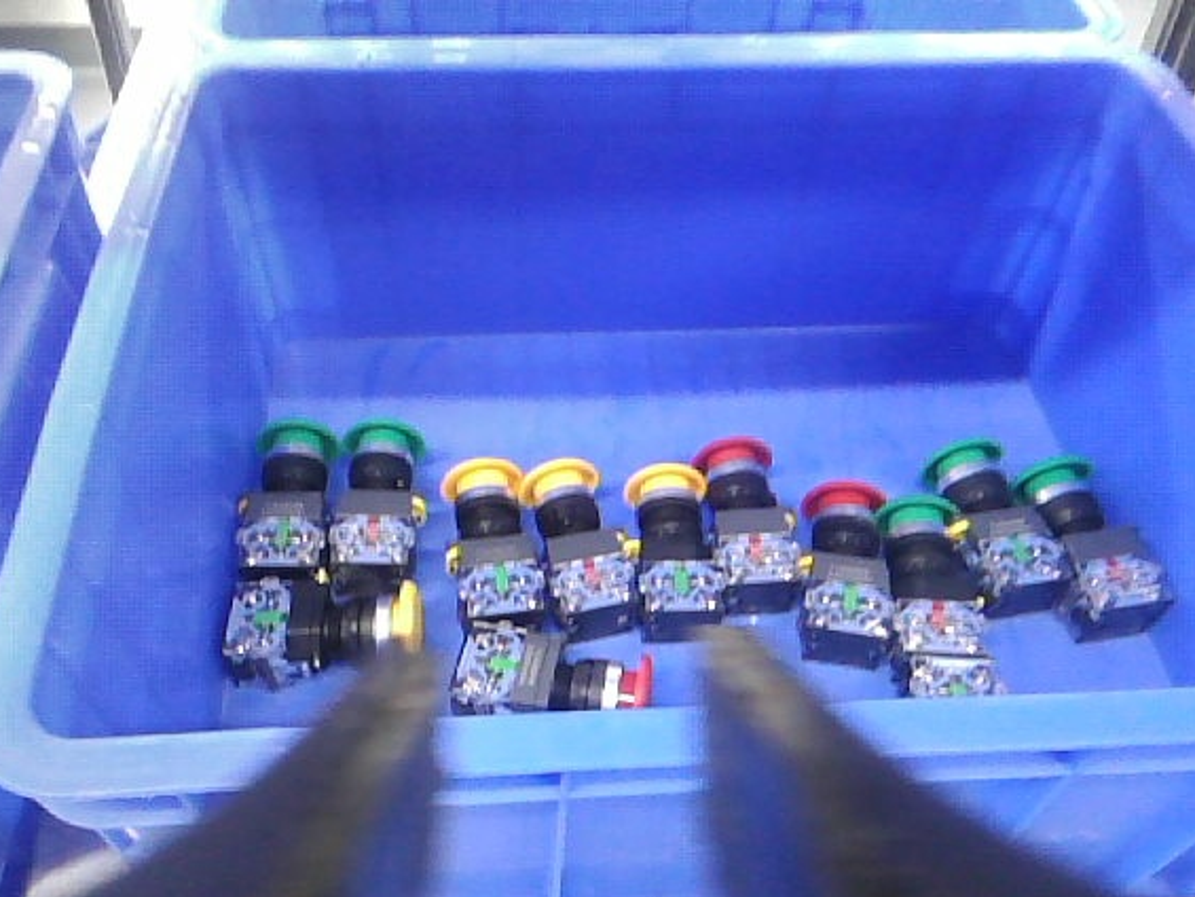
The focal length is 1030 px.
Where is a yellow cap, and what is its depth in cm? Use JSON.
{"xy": [667, 474], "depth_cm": 47.4}
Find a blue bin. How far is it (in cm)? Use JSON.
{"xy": [863, 252], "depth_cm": 53.7}
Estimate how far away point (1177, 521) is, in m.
0.437
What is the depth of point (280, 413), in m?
0.524
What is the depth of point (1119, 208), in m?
0.468
